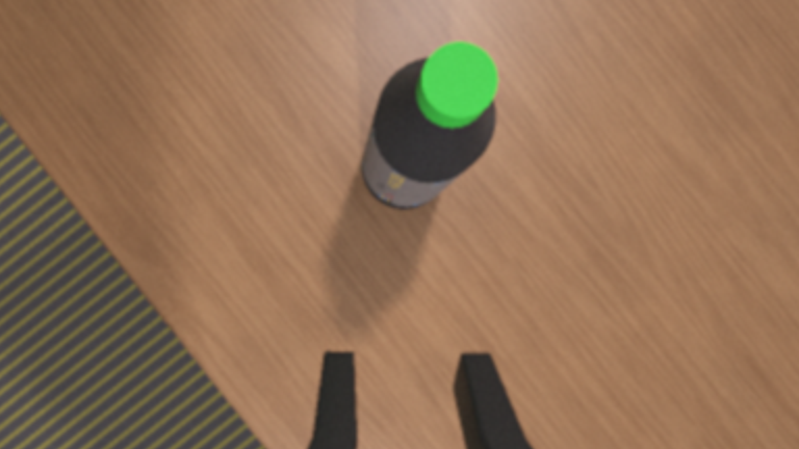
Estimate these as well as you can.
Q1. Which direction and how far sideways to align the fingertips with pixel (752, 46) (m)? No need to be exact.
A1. Best guess: 0.27 meters to the right.

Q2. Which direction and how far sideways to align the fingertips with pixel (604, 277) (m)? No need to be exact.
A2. Best guess: 0.17 meters to the right.

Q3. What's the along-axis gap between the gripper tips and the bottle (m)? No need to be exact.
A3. 0.14 meters in the pointing direction.

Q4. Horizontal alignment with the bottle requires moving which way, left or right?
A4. Going by the photo, right.

